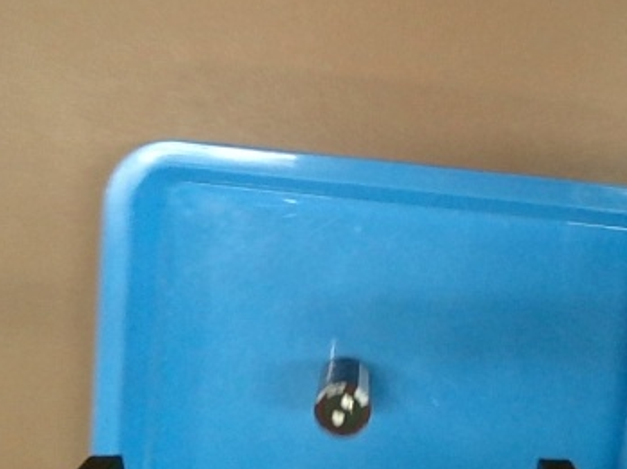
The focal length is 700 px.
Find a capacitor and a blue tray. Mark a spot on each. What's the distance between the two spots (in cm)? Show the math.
Capacitor: pixel (342, 394), depth ≈ 36.1 cm
Blue tray: pixel (512, 317), depth ≈ 40.8 cm
Gap in the image plane ≈ 10.4 cm
Depth gap = 40.8 - 36.1 = 4.7 cm
Straight-line distance = √(gap in the image plane² + depth gap²) = √(10.4² + 4.7²) = 11.4 cm
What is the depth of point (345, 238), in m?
0.400
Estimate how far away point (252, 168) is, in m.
0.362
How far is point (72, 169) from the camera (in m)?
0.392
